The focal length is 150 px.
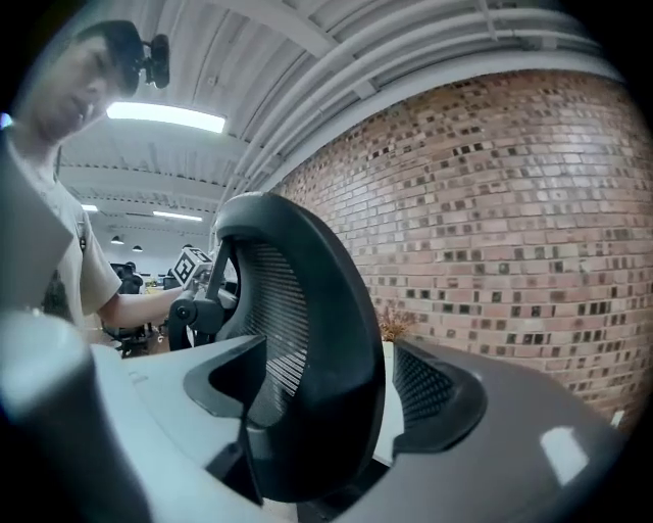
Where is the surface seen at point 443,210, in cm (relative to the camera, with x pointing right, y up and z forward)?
(56.0, 25.2, 62.9)

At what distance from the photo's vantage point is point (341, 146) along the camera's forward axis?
113.1 centimetres

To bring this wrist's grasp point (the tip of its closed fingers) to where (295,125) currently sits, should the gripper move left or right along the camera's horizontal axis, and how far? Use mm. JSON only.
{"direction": "left", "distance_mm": 311}

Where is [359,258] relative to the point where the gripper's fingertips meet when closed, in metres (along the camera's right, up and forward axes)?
(0.208, 0.077, 0.865)

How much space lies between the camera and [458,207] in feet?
1.894

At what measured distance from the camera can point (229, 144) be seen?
1.561m

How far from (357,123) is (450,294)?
4.604ft

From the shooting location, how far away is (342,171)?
111.3 cm

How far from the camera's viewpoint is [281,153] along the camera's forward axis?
5.851 ft

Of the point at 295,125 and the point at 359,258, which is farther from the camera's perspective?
the point at 295,125

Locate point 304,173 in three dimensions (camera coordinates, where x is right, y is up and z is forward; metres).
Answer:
(-0.249, 0.947, 1.489)

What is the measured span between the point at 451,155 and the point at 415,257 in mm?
583

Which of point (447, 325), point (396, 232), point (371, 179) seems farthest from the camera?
point (371, 179)

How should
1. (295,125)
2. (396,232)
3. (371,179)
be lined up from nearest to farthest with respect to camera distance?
(396,232)
(371,179)
(295,125)

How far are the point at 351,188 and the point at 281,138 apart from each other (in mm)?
1080

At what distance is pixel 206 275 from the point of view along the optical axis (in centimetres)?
27.2

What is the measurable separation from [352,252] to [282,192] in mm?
1373

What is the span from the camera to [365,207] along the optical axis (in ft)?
3.124

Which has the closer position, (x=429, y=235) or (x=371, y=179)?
(x=429, y=235)

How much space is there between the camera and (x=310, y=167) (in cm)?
141.9

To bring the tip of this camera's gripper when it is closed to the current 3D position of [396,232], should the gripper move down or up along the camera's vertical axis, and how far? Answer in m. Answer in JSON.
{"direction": "up", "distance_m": 0.221}

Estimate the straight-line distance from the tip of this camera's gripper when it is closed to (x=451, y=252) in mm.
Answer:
768

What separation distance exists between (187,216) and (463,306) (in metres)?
5.067

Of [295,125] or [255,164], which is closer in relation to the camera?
[295,125]

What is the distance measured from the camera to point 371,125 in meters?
0.921

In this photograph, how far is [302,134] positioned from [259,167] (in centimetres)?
75.6

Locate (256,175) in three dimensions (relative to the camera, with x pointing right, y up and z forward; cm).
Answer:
(-103.5, 126.8, 194.6)
